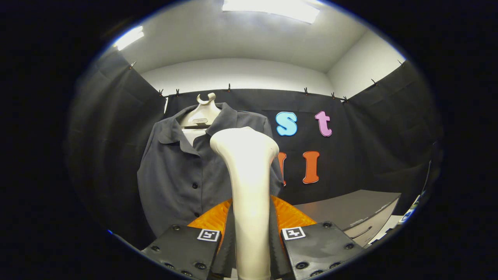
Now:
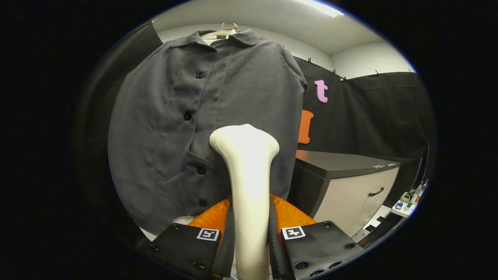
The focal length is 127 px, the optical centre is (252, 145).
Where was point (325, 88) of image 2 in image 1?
[327, 119]
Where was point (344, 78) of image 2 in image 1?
[344, 99]
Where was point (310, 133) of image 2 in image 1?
[318, 172]
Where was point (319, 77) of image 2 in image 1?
[319, 108]
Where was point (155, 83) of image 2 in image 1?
[163, 189]
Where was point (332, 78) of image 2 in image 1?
[332, 104]
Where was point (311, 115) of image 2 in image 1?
[317, 154]
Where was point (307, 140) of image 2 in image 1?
[316, 179]
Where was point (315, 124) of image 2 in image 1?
[322, 162]
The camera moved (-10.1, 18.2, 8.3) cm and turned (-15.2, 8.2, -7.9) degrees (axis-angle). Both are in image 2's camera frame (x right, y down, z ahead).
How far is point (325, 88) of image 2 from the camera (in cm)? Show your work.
Same point in image 1: (327, 119)
Lens distortion: too large to triangulate
Depth by eye ≈ 107.1 cm
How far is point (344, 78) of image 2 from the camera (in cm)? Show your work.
Same point in image 1: (344, 99)
Lens distortion: too large to triangulate
Depth by eye ≈ 115.3 cm
